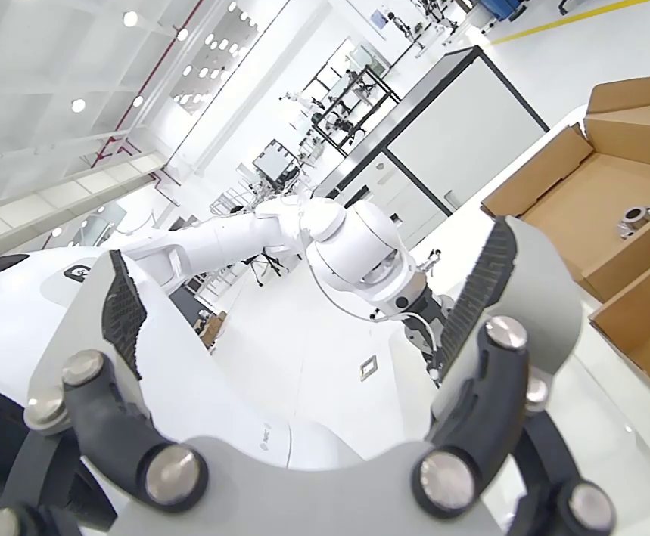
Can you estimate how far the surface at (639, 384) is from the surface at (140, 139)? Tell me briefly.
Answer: ~660 centimeters
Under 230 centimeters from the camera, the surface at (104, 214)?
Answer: No
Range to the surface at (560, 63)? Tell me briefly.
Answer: Depth: 266 centimeters.
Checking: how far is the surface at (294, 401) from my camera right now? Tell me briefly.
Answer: It's 264 centimeters away.
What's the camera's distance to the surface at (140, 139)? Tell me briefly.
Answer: Approximately 561 centimeters.
